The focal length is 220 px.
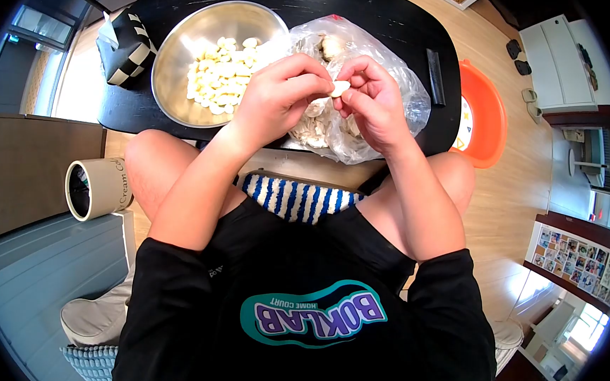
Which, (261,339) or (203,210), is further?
(203,210)

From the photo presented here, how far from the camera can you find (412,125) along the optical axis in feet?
1.150

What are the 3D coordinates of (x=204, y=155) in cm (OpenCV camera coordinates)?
(-12.8, -4.4, 25.3)

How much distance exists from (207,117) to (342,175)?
550 millimetres

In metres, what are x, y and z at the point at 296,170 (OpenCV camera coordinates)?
(-0.031, -0.075, 0.809)

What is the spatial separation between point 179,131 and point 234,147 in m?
0.245

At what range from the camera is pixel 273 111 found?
199 millimetres

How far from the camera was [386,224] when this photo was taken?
1.261ft

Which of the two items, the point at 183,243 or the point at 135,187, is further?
the point at 135,187

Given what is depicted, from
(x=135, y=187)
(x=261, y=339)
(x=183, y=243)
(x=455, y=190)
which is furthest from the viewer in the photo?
(x=455, y=190)

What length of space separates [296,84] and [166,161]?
239 millimetres

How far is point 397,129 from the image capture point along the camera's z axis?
225mm

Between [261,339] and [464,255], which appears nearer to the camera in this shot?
[261,339]

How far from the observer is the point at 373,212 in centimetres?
42.3

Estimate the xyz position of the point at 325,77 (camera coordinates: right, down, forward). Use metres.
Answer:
(0.023, -0.123, 0.212)

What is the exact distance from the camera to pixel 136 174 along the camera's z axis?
27.5cm

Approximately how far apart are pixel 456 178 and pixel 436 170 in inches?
1.65

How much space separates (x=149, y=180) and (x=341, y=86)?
0.313m

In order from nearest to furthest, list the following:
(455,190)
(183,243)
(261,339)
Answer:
(261,339) < (183,243) < (455,190)

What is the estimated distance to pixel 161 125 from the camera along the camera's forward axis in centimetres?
37.0

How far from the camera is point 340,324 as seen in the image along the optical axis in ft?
0.789

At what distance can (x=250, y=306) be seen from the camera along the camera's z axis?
22.8cm

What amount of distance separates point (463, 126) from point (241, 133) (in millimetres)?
801
